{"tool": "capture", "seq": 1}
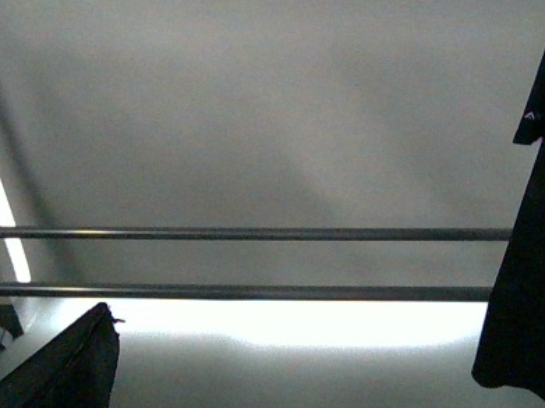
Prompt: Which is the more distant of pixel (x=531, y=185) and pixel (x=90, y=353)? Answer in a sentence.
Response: The more distant is pixel (x=531, y=185).

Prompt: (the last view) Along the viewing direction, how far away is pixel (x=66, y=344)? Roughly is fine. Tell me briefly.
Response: Looks like 3 inches.

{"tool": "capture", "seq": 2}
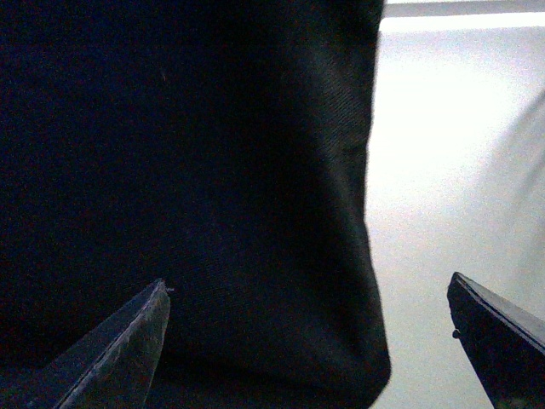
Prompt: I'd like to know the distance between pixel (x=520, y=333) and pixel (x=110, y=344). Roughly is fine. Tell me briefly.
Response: roughly 4 inches

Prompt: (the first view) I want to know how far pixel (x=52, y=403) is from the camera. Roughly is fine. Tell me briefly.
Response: Approximately 3 inches.

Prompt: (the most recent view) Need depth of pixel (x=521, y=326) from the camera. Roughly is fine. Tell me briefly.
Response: Somewhere near 3 inches.

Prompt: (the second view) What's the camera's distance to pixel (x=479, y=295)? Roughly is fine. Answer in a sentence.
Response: The camera is 3 inches from pixel (x=479, y=295).

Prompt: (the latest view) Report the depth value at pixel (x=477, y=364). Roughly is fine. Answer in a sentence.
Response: Its depth is about 3 inches.

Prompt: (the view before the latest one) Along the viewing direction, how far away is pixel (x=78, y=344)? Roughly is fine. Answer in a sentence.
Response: I'd say 3 inches.

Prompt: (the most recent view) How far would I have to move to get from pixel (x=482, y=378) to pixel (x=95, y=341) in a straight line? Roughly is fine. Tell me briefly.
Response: Close to 4 inches.

